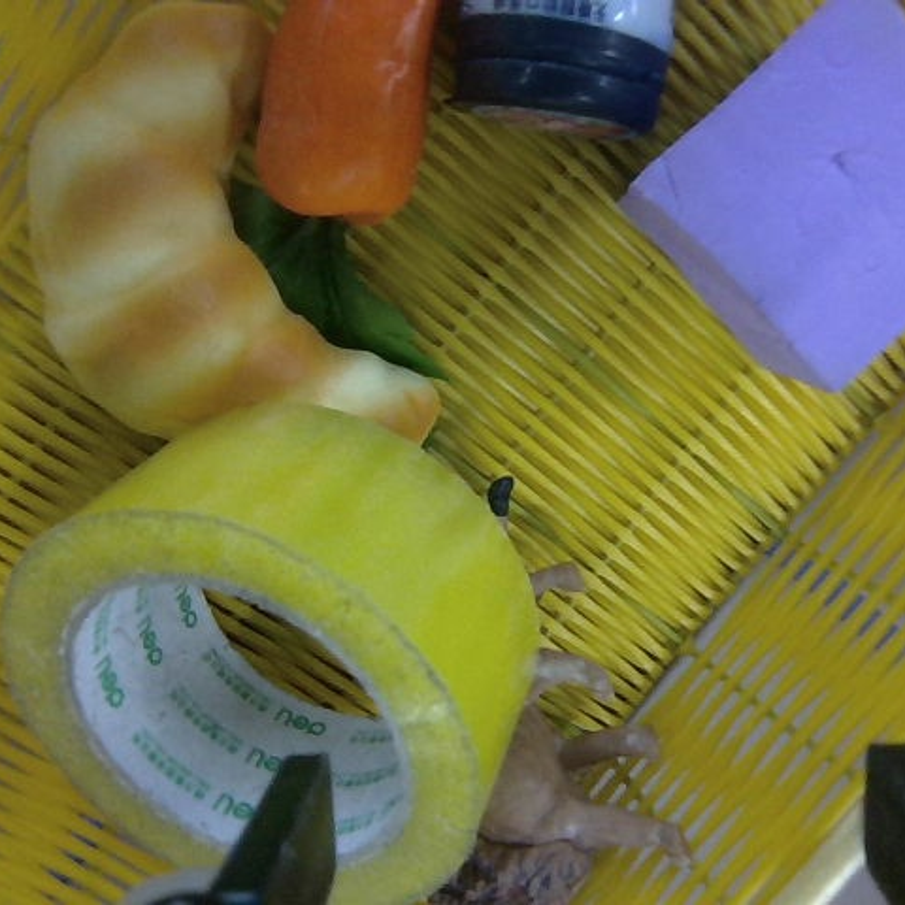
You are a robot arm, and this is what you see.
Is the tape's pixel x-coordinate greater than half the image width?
No.
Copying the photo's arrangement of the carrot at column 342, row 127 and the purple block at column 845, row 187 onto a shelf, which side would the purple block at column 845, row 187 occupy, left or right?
Right.
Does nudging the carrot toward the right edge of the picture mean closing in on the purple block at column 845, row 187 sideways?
Yes.
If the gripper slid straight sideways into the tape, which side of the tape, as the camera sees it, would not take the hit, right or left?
Left.
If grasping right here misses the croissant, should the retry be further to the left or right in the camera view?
Left.
